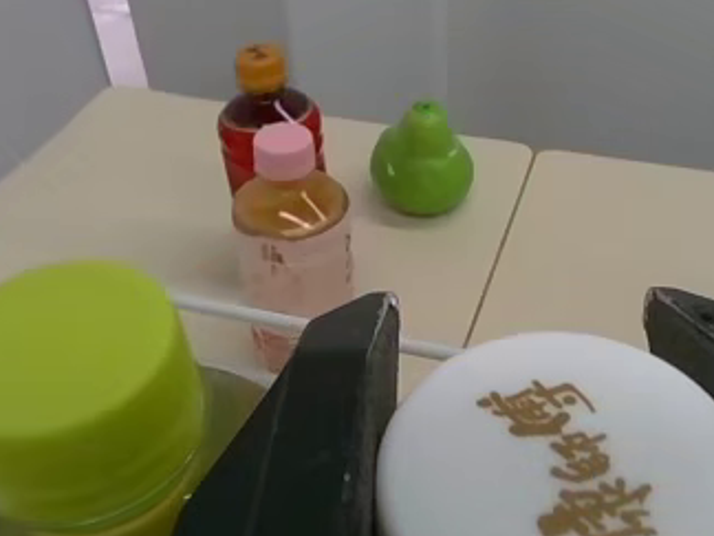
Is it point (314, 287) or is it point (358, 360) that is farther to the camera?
point (314, 287)

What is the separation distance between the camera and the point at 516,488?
0.069 m

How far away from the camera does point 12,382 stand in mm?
100

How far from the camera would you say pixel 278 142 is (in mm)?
436

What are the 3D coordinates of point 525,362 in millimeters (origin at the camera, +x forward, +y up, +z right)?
(80, -9, 16)

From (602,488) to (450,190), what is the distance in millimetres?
491

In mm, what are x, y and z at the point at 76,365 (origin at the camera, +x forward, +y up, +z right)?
(101, -11, -31)

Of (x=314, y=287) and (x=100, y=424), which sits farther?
(x=314, y=287)

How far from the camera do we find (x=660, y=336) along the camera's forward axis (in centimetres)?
9.2

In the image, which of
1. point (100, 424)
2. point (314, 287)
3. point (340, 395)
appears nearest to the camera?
point (340, 395)

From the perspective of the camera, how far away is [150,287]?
0.360ft

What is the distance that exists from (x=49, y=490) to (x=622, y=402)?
6.4 cm

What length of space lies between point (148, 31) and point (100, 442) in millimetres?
873

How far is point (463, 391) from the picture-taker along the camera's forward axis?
78 millimetres

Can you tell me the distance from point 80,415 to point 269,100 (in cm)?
39.7

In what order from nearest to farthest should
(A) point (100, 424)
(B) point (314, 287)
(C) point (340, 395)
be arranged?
(C) point (340, 395) < (A) point (100, 424) < (B) point (314, 287)

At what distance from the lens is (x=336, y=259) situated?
1.487ft

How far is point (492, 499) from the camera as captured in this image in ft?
0.224

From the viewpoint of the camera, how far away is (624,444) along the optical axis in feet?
0.232

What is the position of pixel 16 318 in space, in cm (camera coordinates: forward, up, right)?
(10.7, -0.6, -4.0)

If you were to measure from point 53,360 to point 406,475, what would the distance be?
49 millimetres

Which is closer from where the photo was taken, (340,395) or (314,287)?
(340,395)

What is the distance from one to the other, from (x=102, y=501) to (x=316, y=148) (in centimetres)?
39.1
